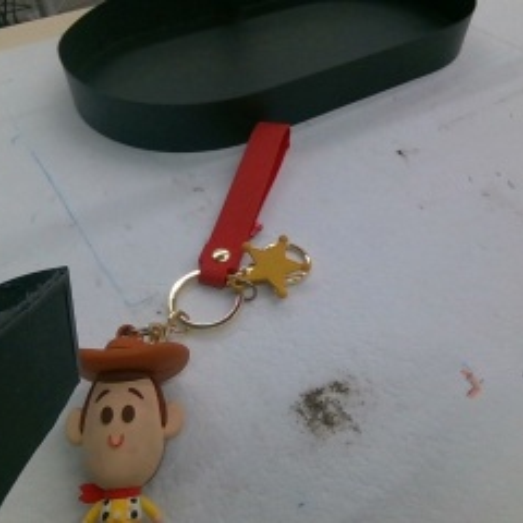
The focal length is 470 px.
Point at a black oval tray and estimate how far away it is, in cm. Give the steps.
Position in the image: (188, 70)
Opposite edges: (68, 75), (421, 75)
Size in the image = 421 - 68 = 353 px
Physical size ≈ 22.7 cm
Distance = focal length · physical size / size in the image = 470 · 22.7 / 353 = 30.2 cm
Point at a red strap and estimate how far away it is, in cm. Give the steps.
Position in the image: (236, 225)
Opposite edges: (227, 196), (259, 210)
Size in the image = √((259 - 227)² + (210 - 196)²) = 35 px
Physical size ≈ 1.7 cm
Distance = focal length · physical size / size in the image = 470 · 1.7 / 35 = 22.8 cm
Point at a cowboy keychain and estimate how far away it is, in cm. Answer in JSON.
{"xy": [120, 428], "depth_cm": 14.2}
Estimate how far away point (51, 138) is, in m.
0.271
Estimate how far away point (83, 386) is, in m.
0.171
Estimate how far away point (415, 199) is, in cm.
23.9
